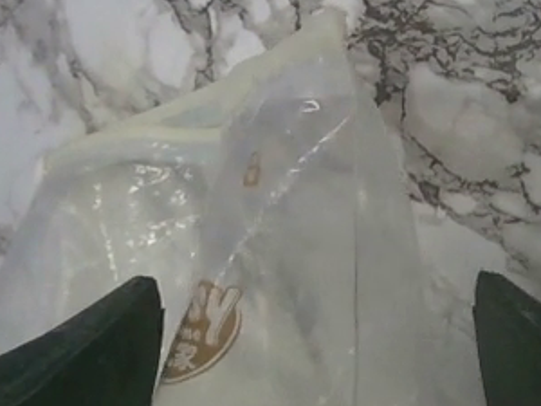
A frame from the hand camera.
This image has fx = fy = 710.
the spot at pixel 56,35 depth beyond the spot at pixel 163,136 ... 93 mm
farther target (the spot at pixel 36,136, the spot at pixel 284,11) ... The spot at pixel 36,136
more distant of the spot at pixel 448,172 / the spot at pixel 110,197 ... The spot at pixel 110,197
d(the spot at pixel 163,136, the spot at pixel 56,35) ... 125 mm
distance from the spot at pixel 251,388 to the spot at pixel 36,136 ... 190 mm
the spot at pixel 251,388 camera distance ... 227 mm
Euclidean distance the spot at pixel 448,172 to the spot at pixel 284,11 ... 84 mm
